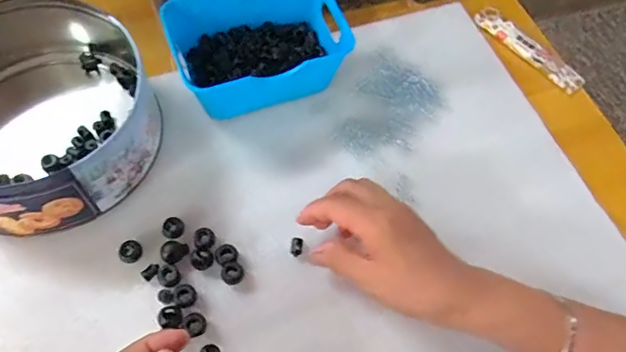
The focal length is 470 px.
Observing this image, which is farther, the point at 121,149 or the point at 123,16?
the point at 123,16

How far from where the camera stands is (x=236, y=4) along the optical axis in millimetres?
442

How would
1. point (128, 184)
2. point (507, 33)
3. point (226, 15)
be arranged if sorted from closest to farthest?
point (128, 184)
point (226, 15)
point (507, 33)

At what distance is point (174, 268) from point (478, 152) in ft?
0.960

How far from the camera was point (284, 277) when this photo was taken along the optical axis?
38.2 centimetres

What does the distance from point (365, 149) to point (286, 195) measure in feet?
0.281

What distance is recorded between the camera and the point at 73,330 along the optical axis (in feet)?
1.132

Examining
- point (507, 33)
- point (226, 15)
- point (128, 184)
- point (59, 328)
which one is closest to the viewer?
point (59, 328)

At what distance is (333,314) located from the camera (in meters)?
0.374

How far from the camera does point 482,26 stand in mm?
531

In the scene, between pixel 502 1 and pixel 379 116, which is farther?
pixel 502 1

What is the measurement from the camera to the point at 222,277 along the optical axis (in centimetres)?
37.2

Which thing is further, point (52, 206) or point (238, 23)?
point (238, 23)

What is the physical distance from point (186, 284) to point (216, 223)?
0.179 feet

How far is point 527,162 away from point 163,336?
34.7 centimetres

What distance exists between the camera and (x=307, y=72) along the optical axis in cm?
40.2

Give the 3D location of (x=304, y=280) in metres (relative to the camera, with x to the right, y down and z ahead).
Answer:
(-0.007, 0.084, 0.381)

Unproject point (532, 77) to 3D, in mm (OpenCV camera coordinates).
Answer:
(237, -106, 512)

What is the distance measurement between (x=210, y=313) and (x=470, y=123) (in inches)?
11.66

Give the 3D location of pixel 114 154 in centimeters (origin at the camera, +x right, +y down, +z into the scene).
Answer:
(-14.9, -1.6, 35.4)

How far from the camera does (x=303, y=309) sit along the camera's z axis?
37.5 centimetres

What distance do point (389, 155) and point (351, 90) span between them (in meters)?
0.075

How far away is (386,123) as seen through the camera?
448mm
